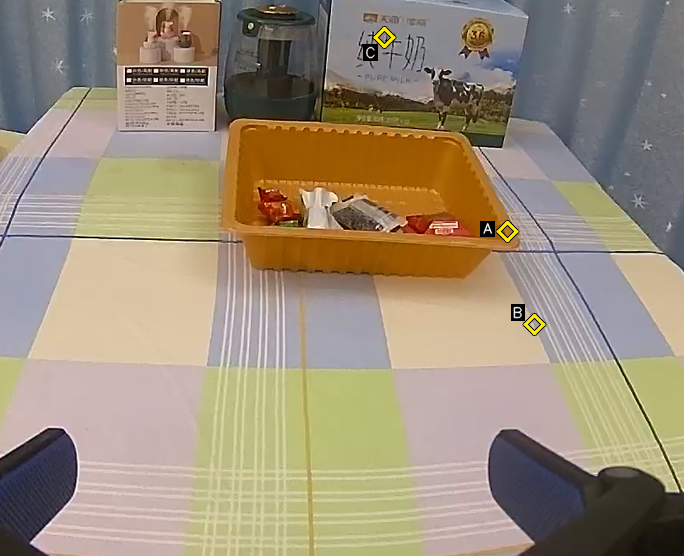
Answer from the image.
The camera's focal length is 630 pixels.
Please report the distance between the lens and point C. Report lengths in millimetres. 791
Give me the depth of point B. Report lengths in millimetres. 581
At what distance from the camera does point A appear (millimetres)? 589
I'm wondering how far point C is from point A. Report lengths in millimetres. 351
